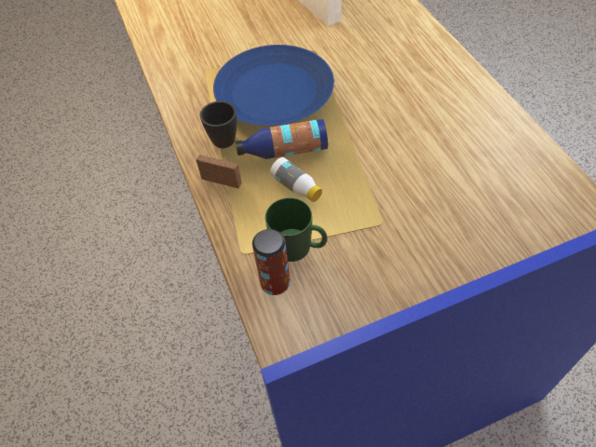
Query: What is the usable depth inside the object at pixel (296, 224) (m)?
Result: 0.087
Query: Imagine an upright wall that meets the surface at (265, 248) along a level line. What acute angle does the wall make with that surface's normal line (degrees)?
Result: 2
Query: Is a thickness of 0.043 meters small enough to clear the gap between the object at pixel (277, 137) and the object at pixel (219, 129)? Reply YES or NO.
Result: NO.
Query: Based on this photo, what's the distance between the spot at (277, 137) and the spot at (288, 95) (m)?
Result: 0.188
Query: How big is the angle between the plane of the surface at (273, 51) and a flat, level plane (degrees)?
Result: 35
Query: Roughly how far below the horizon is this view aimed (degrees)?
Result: 54
